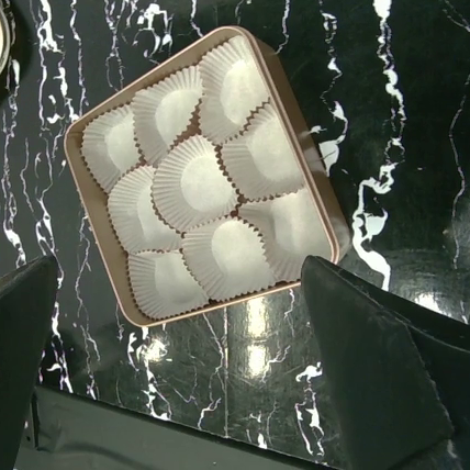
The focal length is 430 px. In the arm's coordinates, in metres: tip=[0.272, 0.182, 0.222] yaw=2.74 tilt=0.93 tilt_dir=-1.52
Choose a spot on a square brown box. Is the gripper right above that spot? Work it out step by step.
Square brown box: pixel (94, 198)
Going straight down, the gripper lands at: (312, 221)
Offset right in the image ≈ -0.180 m
Offset up in the image ≈ 0.016 m
Image right, in the arm's axes = (cos(yaw), sin(yaw)) = (cos(2.74), sin(2.74)) = (-0.920, 0.391)
Image up, in the arm's axes = (-sin(yaw), cos(yaw)) = (-0.391, -0.920)
Move = offset right × image right + offset up × image up = -0.180 × (-0.920, 0.391) + 0.016 × (-0.391, -0.920) = (0.159, -0.085) m
Goal = tip + move = (0.272, 0.182) + (0.159, -0.085) = (0.431, 0.097) m
Distance to move = √(0.159² + (-0.085)²) = 0.180 m
Lined up (within 0.02 m)? 0.180 ≥ 0.02, so no
